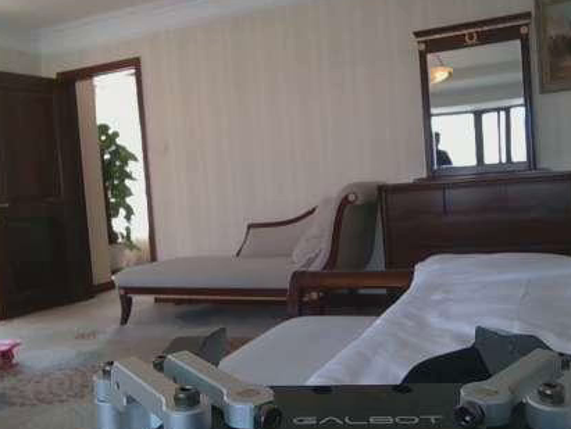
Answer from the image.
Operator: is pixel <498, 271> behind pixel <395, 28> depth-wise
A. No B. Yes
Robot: A
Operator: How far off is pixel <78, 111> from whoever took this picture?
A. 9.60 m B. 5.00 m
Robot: B
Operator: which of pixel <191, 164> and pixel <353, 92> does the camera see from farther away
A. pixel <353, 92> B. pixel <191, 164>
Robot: B
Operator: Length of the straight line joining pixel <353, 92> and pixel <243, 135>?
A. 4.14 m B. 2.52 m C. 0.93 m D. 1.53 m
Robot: C
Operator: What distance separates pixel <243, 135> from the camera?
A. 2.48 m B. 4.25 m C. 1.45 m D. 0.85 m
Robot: B
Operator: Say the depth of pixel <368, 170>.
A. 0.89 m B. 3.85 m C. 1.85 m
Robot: B
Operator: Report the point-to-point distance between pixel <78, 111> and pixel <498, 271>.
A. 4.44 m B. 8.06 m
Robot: A
